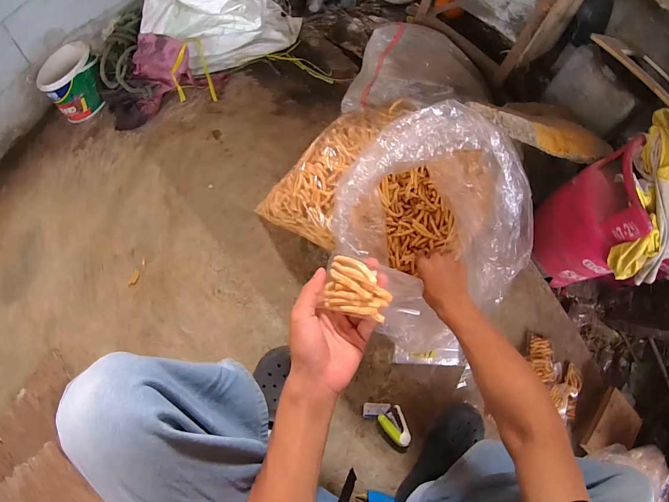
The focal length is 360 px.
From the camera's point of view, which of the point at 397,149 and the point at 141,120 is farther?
the point at 141,120

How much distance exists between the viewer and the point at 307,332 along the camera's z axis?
35.6cm

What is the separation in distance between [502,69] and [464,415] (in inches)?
34.37

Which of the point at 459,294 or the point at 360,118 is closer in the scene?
the point at 459,294

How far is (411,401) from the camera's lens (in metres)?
0.689

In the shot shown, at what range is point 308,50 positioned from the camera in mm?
920

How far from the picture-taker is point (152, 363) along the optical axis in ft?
0.967

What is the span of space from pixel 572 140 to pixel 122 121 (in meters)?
1.087

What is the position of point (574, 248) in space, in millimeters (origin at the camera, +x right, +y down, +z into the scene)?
(485, -10, 611)

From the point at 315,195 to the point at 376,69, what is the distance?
380mm

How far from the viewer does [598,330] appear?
0.788m

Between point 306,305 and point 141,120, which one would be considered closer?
point 306,305

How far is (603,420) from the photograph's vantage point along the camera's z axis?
2.001 ft

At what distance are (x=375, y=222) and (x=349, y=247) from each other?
7.8cm

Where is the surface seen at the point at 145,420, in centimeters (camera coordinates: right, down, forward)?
(-14.0, 12.3, 21.8)

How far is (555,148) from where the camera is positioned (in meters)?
0.597

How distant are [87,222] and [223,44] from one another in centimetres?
57.2

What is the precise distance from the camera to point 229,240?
2.496 feet

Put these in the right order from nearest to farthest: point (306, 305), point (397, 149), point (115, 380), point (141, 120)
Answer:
point (115, 380) < point (306, 305) < point (397, 149) < point (141, 120)

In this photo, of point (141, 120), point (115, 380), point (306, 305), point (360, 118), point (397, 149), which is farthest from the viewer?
point (141, 120)

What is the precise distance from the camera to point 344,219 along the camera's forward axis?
0.536 meters

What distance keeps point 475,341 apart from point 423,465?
1.227ft

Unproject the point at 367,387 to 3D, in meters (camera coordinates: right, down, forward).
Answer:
(0.067, 0.277, 0.696)
